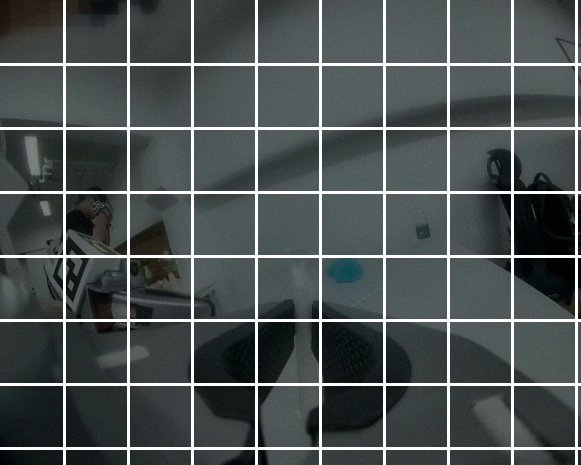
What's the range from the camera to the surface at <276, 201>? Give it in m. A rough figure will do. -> 1.2 m
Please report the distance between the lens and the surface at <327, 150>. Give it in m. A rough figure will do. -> 1.0 m
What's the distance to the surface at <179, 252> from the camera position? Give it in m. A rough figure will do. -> 1.5 m
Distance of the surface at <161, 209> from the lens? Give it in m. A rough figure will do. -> 1.5 m
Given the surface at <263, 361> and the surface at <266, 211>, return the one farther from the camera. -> the surface at <266, 211>
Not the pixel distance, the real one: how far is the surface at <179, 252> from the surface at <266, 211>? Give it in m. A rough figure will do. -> 1.0 m
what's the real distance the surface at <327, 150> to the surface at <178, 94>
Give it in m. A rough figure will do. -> 1.6 m
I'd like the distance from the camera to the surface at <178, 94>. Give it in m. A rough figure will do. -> 1.2 m
